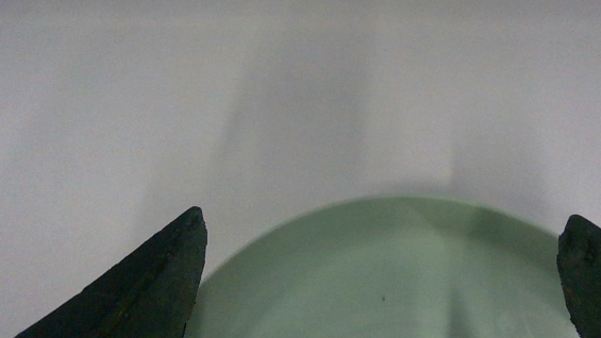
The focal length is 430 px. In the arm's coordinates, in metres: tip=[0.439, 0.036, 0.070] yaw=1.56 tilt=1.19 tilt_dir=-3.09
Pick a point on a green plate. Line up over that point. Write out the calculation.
Green plate: pixel (389, 287)
Going straight down, the gripper lands at: (396, 309)
Offset right in the image ~ -0.002 m
Offset up in the image ~ 0.007 m
Image right, in the arm's axes = (cos(yaw), sin(yaw)) = (cos(1.56), sin(1.56)) = (0.011, 1.000)
Image up, in the arm's axes = (-sin(yaw), cos(yaw)) = (-1.000, 0.011)
Move = offset right * image right + offset up * image up = -0.002 * (0.011, 1.000) + 0.007 * (-1.000, 0.011) = (-0.007, -0.002) m
Goal = tip + move = (0.439, 0.036) + (-0.007, -0.002) = (0.432, 0.034) m
Length of the move = sqrt((-0.007)**2 + (-0.002)**2) = 0.007 m
Already lined up (within 0.02 m)? 0.007 < 0.02, so yes
